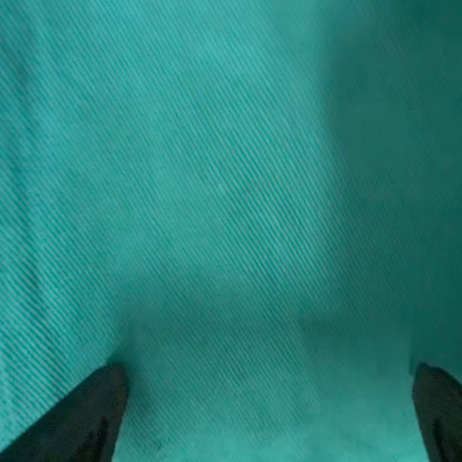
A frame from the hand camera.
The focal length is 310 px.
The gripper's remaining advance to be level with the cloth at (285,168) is 2.6cm.
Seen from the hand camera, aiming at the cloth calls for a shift up.
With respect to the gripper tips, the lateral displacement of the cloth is 0.5cm to the right.
